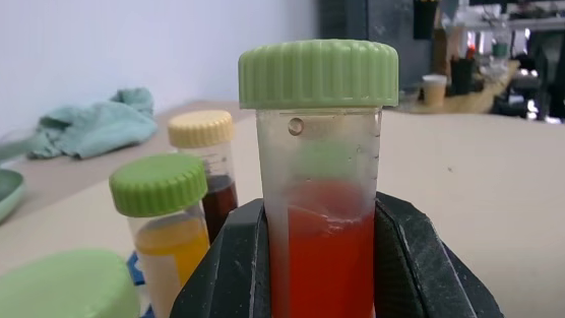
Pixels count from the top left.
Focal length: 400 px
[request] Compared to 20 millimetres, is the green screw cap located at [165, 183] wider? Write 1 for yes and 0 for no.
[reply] 1
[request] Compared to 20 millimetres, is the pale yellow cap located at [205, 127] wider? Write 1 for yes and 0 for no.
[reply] 1
